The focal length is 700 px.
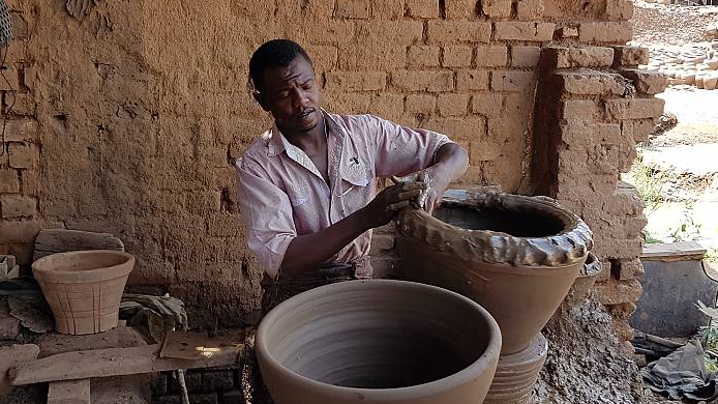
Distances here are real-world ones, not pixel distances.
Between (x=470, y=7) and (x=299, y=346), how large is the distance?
2.10 metres

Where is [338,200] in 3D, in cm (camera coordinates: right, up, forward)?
(-7, 1, 252)

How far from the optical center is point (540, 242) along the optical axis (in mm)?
1985

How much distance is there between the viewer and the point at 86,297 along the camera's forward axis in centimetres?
287

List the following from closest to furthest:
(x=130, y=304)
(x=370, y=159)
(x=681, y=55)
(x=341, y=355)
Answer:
(x=341, y=355), (x=370, y=159), (x=130, y=304), (x=681, y=55)

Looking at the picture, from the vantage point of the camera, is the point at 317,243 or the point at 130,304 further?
the point at 130,304

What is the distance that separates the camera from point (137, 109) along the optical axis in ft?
10.4

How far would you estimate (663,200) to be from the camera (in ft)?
27.0

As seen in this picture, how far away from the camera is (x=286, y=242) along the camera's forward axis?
2.23 m

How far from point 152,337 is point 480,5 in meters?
2.15

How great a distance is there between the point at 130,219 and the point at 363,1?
4.90 feet

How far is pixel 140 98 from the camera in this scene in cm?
316

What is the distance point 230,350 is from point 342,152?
3.37 feet

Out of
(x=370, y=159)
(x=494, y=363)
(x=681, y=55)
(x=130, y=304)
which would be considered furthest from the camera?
(x=681, y=55)

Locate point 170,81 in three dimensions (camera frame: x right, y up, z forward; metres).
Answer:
(-0.87, 0.55, 3.16)

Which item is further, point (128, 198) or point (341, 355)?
point (128, 198)

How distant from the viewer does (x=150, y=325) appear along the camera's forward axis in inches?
123

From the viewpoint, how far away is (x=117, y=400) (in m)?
2.76

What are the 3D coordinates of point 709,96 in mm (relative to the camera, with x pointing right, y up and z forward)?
(6254, 1880, 12696)

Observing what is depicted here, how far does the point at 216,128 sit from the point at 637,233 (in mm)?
2122

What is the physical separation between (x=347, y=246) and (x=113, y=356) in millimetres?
1188

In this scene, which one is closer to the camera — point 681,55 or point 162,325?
point 162,325

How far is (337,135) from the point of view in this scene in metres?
2.52
